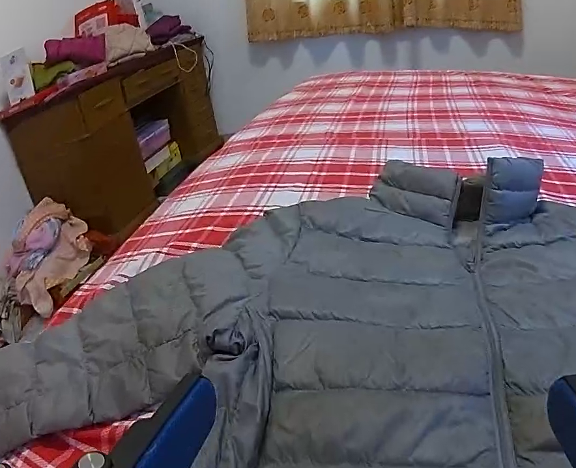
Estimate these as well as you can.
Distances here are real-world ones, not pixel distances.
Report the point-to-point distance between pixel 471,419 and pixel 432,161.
Approximately 46.8 centimeters.

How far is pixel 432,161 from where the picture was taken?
Approximately 60.2 centimeters.

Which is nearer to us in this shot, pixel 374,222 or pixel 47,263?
Pixel 374,222.

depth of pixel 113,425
Approximately 28.5 centimeters.

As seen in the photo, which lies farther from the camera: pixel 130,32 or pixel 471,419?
Pixel 130,32.

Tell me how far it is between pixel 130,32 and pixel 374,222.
Approximately 192.1 centimeters.

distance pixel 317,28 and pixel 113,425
Approximately 213.0 centimeters.

